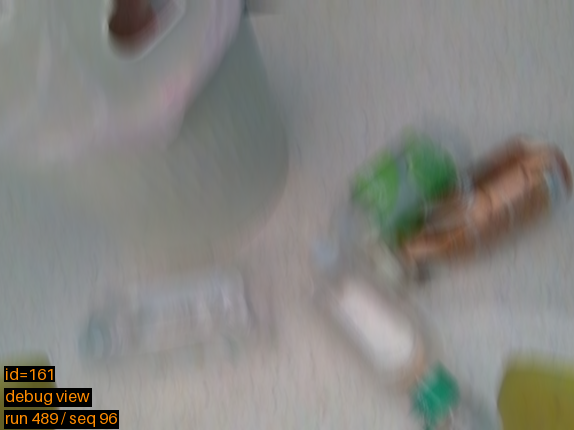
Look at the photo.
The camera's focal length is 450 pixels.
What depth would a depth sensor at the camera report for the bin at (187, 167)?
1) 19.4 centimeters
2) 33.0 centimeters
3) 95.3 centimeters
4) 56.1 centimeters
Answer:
2
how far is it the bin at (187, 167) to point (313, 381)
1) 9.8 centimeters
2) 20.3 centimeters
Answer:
2
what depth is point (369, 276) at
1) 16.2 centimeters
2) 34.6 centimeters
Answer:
2
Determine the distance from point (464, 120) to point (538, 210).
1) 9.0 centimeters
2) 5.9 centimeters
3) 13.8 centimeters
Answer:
3
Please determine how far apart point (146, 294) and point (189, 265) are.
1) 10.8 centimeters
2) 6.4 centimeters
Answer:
1
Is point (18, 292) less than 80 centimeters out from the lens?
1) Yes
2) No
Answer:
1
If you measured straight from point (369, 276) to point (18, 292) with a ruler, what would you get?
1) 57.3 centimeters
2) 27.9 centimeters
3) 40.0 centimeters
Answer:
3
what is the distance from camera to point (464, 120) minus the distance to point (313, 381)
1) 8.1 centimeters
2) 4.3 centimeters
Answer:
1
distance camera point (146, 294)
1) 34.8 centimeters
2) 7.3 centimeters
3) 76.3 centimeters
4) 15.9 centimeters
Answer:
1
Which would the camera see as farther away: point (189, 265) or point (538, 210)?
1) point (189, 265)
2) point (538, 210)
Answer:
1
